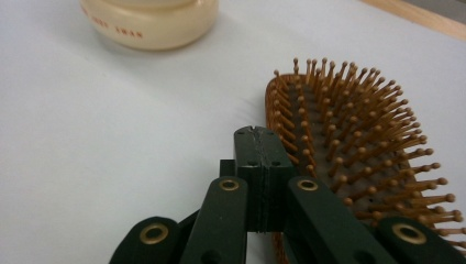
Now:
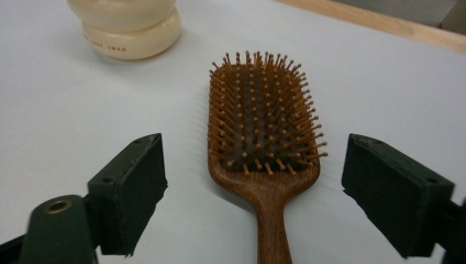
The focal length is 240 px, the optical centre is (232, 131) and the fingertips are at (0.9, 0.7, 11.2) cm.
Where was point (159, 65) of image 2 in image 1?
[187, 60]
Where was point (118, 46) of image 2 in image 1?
[130, 29]
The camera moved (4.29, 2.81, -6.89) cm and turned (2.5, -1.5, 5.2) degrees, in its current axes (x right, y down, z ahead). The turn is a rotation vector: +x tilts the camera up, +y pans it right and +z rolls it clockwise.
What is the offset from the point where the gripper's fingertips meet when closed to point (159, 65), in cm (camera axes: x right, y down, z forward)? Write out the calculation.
In image 1: (187, 60)
Lens distortion: small
With the camera's turn undone = (187, 60) rotated by (-2.5, 1.5, -5.2) degrees = (188, 76)
Shift in x = 188 - 159 = 29 px
Pixels from centre = 188 - 232 = -44 px
Depth = (focal length × move right - pixels from centre × move ahead) / shift = (240 × 4.29 - (-44) × (-6.89)) / 29 = (1029.6 - 303.16) / 29 = 726.44 / 29 = 25.0 cm
Right of the camera = (x - centre x) × depth / focal length = (159 - 232) × 25.0 / 240 = -7.6 cm
Down from the camera = (y - centre y) × depth / focal length = (65 - 131) × 25.0 / 240 = -6.9 cm
Offset = (right, down, depth) - fingertips = (-7.6, -6.9, 25.0) - (0.9, 0.7, 11.2) = (-8.5, -7.6, 13.8) cm
Between the fingers? no
